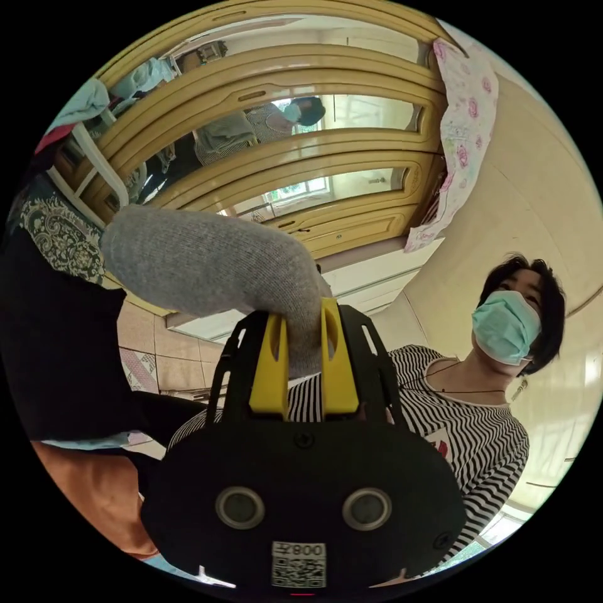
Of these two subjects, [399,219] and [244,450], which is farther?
[399,219]

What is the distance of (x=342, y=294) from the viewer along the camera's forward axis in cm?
189.5

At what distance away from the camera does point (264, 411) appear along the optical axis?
0.061m

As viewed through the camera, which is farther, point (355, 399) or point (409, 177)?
point (409, 177)

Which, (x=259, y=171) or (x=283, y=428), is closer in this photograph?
(x=283, y=428)

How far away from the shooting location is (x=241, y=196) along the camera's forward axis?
0.671m

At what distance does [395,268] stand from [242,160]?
65.54 inches

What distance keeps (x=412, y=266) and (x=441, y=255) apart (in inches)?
37.65

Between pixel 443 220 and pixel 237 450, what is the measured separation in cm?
139.9

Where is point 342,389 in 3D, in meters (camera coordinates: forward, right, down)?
(0.067, 0.016, 0.035)

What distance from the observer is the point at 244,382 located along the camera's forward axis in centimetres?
6.9

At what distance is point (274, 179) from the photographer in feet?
2.132

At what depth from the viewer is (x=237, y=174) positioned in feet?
1.859

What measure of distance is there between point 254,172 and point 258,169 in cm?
2.3

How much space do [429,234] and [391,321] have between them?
8.100ft

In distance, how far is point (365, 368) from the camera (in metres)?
0.075

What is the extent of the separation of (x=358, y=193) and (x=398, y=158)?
1.010 ft

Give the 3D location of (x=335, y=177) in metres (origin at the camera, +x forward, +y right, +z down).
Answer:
(0.742, 0.162, -0.640)

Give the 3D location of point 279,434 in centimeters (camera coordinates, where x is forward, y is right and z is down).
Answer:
(4.7, -0.8, 4.2)

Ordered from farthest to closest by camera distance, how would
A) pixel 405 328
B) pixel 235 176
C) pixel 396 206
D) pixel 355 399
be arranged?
pixel 405 328 > pixel 396 206 > pixel 235 176 > pixel 355 399

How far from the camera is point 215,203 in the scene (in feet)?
2.138

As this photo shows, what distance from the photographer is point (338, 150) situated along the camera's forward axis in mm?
573

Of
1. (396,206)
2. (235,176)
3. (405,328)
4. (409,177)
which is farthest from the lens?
(405,328)
